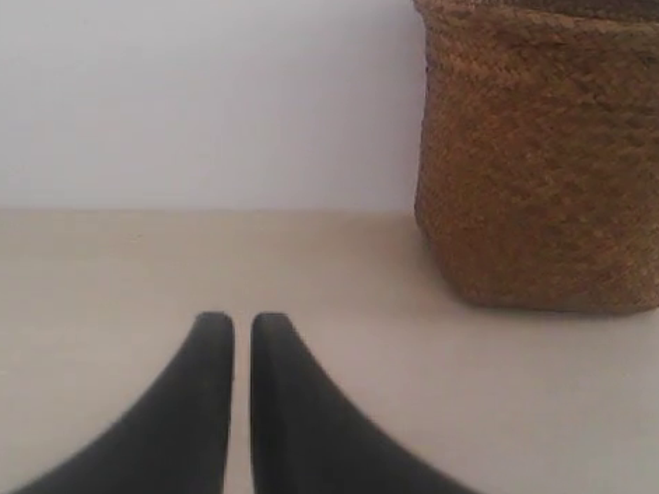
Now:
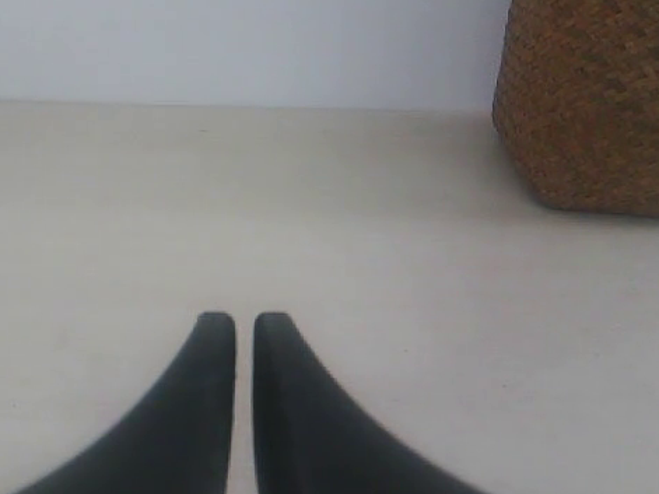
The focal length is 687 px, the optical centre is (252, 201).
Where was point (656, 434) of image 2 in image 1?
out of view
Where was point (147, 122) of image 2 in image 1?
[82, 229]
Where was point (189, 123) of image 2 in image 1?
[125, 229]
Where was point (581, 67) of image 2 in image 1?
[488, 175]
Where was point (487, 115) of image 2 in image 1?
[410, 215]
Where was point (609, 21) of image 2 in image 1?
[509, 135]
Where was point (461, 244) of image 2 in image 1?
[391, 344]
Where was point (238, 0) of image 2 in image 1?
[171, 111]
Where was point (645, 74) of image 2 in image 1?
[545, 182]
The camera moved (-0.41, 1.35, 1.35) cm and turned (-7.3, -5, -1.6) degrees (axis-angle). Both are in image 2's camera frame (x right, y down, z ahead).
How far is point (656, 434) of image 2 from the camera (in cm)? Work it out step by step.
Same point in image 1: out of view, so can't triangulate
Depth ≈ 33.4 cm
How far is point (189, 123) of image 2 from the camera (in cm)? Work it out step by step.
Same point in image 1: (125, 229)
Lens distortion: small
Corrected for the turn = (125, 229) rotated by (7.3, 5, 1.6) degrees = (186, 139)
Shift in y = 139 − 123 = 16 px
Pixels from centre = 139 − 201 = -62 px
Depth = (focal length × move down − pixels from centre × move ahead) / shift = (687 × 1.35 − (-62) × 1.35) / 16 = (927.45 − (-83.7)) / 16 = 1011.15 / 16 = 63.2 cm
